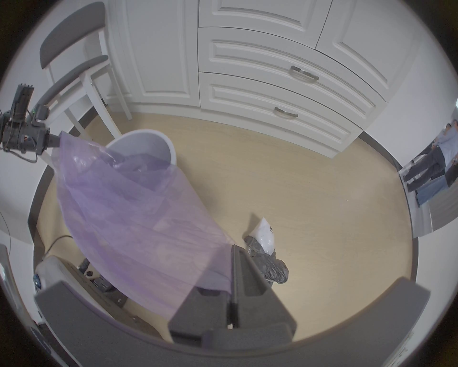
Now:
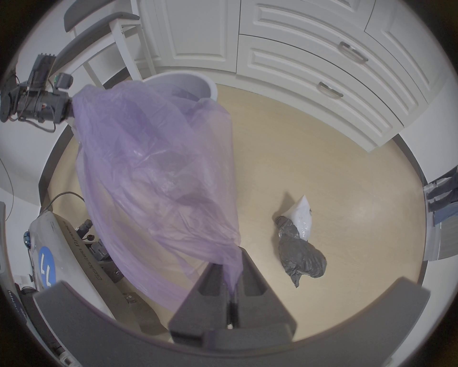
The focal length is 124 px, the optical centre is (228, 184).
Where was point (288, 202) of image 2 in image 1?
[254, 222]
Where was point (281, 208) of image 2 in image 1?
[248, 228]
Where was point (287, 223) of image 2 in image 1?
[253, 241]
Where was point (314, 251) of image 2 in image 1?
[276, 262]
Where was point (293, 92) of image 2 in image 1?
[252, 119]
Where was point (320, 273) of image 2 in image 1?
[285, 279]
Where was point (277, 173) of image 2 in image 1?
[243, 198]
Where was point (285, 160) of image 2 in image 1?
[249, 185]
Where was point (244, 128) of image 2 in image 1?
[211, 160]
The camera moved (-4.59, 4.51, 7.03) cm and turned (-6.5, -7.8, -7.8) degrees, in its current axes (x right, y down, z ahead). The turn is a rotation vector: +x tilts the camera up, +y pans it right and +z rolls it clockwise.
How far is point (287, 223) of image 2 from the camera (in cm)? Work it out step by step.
Same point in image 1: (253, 241)
Lens distortion: too large to triangulate
Depth ≈ 27.7 cm
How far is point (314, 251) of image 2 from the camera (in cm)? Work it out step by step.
Same point in image 1: (276, 262)
Lens distortion: too large to triangulate
Depth ≈ 20.7 cm
